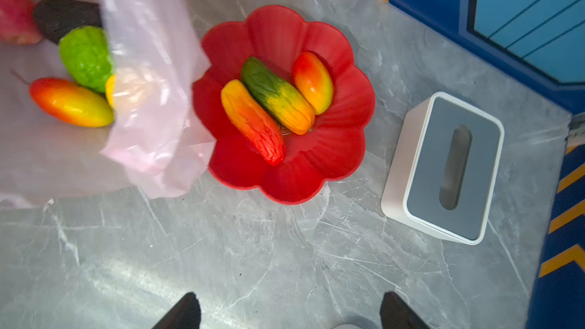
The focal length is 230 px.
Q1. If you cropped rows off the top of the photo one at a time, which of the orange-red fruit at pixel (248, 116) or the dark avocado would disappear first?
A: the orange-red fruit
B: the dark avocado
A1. B

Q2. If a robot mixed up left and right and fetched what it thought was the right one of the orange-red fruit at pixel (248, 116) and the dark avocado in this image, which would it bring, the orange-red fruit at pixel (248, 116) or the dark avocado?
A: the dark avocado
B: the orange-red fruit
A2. A

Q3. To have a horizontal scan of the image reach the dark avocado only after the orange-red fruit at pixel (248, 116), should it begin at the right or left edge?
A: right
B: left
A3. A

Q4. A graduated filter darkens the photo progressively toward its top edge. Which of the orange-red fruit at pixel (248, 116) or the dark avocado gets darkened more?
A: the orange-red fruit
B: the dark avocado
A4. B

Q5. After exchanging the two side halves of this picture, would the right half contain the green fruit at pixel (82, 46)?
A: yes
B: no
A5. A

